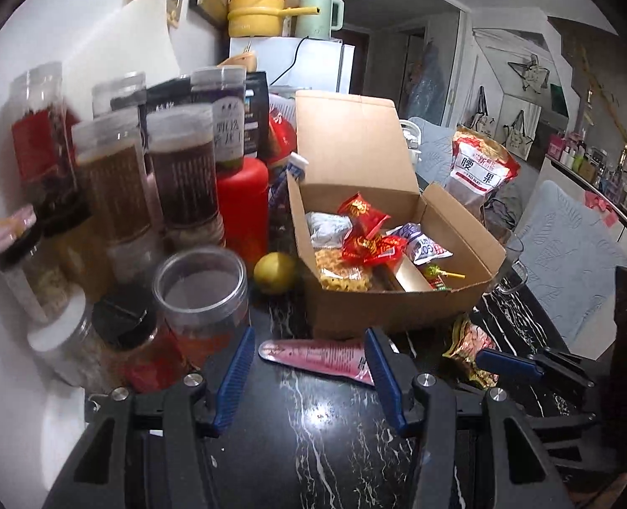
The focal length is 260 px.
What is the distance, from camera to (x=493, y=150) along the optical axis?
0.412 metres

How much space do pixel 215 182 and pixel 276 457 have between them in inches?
10.18

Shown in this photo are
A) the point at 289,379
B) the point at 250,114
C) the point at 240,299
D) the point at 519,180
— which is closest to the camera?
the point at 240,299

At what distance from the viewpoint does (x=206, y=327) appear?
0.185m

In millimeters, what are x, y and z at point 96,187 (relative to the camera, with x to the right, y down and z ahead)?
(-160, -52, 135)

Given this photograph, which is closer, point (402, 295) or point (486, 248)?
point (402, 295)

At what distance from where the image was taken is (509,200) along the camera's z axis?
1.666 meters

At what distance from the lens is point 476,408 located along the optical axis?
0.198 ft

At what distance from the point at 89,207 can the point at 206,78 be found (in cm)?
15.6

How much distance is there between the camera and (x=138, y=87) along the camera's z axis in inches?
6.25

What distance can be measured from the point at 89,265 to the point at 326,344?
265 millimetres

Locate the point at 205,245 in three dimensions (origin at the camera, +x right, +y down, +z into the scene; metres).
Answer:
(-0.103, -0.010, 0.231)

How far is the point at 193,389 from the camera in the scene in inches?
2.68

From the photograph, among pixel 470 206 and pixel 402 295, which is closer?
pixel 402 295

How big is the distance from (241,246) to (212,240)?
2.87 inches

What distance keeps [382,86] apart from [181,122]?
361.8 centimetres

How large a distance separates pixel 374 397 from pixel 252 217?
24.7 centimetres

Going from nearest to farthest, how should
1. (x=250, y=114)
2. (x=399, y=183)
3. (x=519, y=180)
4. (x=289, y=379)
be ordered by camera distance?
(x=289, y=379) < (x=250, y=114) < (x=399, y=183) < (x=519, y=180)

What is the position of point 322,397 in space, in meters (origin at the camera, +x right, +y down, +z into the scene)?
(0.010, 0.145, 0.233)

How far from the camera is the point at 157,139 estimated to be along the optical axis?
0.520 ft

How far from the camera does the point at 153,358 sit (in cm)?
17.4

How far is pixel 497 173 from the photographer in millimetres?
411

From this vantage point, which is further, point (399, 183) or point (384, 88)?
point (384, 88)
